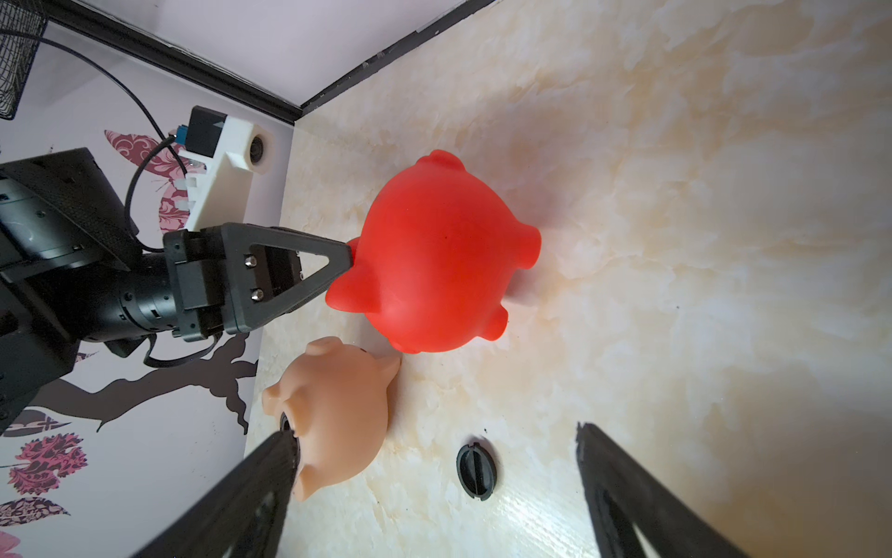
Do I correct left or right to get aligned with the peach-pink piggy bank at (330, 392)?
Left.
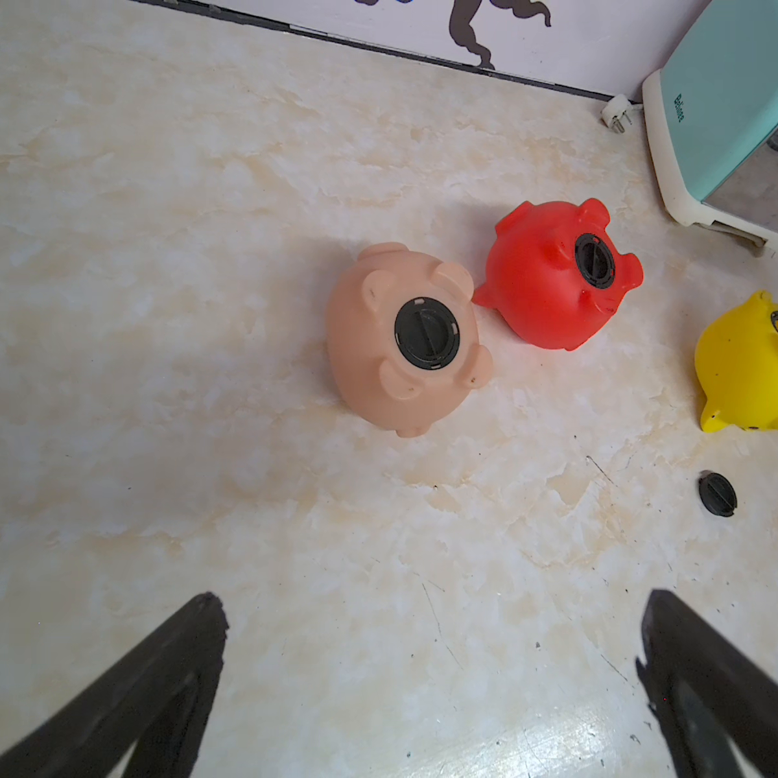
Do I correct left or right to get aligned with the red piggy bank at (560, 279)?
Right.
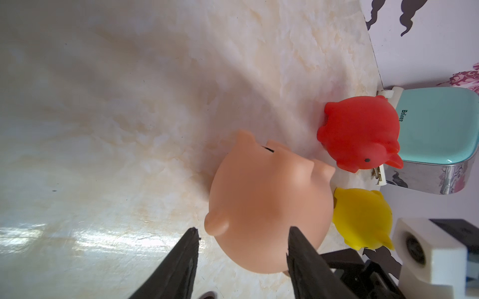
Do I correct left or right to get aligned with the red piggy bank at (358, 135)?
Right.
